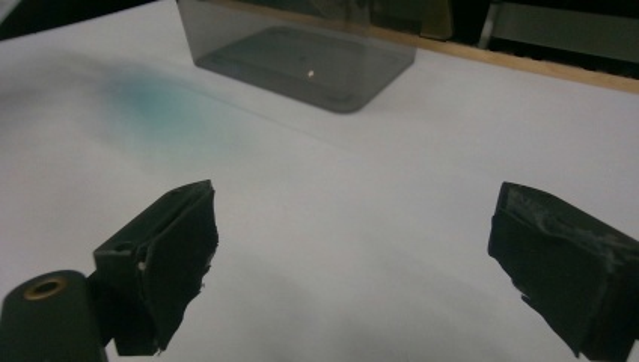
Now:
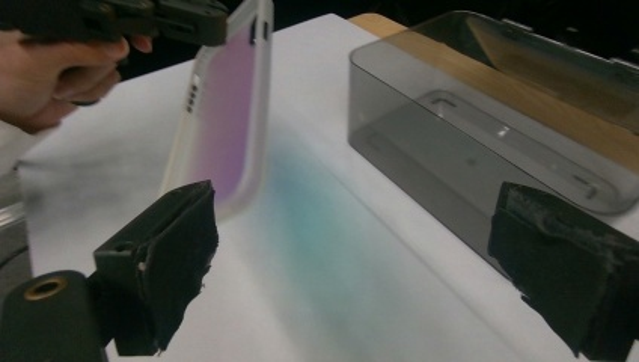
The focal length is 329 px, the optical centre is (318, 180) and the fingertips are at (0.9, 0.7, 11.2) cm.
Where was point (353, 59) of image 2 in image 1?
out of view
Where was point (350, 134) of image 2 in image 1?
[196, 60]
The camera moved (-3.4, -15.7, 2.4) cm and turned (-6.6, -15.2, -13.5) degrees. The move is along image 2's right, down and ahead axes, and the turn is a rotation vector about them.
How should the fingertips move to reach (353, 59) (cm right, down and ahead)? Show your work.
Same point in image 1: out of view, so can't triangulate
Depth ≈ 30.2 cm
Right of the camera = (x - centre x) · depth / focal length = (353 - 318) · 30.2 / 329 = 3.2 cm
Down from the camera = (y - centre y) · depth / focal length = (59 - 180) · 30.2 / 329 = -11.1 cm
Offset = (right, down, depth) - fingertips = (3.2, -11.1, 30.2) - (0.9, 0.7, 11.2) = (2.3, -11.8, 19.0) cm
Between the fingers? no
